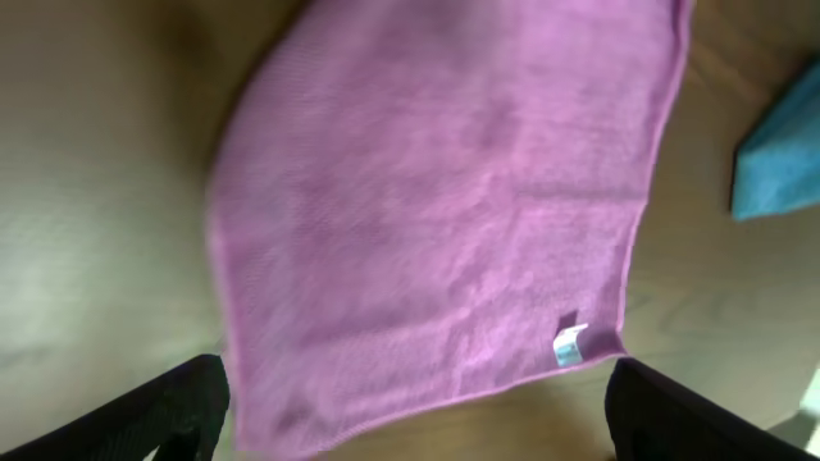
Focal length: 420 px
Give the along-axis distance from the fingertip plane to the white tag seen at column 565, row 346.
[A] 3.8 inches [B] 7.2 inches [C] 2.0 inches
B
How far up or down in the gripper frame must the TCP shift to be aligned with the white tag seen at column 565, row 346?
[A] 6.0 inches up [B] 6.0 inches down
B
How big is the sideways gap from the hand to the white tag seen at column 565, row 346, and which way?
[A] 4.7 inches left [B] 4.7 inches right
B
